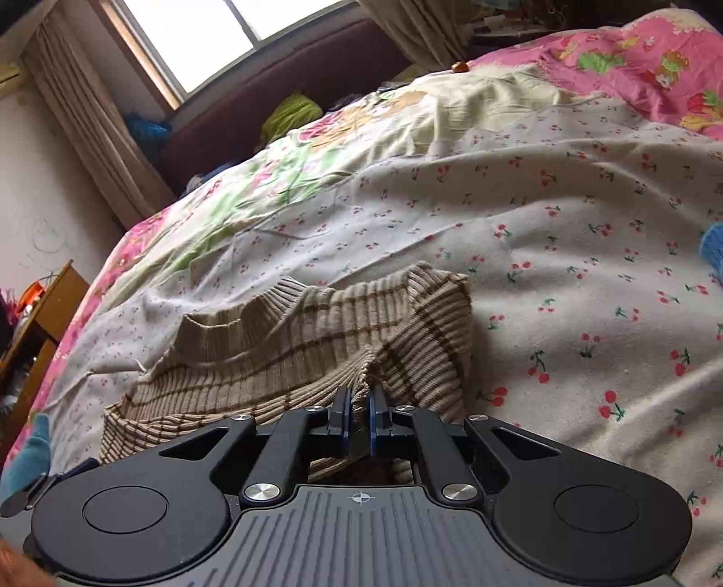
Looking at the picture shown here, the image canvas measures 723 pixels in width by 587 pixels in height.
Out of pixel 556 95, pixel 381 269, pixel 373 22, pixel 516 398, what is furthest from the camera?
pixel 373 22

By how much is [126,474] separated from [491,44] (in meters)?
1.545

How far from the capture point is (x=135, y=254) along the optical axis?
35.81 inches

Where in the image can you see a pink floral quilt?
(632,67)

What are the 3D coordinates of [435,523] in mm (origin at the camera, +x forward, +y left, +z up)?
(49, -12, -36)

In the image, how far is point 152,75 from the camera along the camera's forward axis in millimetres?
1516

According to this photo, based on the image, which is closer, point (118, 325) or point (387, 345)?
point (387, 345)

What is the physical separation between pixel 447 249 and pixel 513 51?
80.4 cm

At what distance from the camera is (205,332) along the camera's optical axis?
0.300 metres

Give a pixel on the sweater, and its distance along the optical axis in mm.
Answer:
[316, 344], 241 mm

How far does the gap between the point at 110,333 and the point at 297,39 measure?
6.352 ft

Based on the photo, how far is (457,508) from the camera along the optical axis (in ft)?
0.175

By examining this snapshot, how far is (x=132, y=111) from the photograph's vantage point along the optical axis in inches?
64.83

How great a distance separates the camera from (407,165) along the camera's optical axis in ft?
1.087

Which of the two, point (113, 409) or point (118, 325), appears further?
point (118, 325)

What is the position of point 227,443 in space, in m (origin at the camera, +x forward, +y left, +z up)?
(0.072, 0.032, -0.031)

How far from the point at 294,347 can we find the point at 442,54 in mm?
1688

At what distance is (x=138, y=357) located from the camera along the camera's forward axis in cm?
39.0

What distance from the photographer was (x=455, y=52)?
48.49 inches
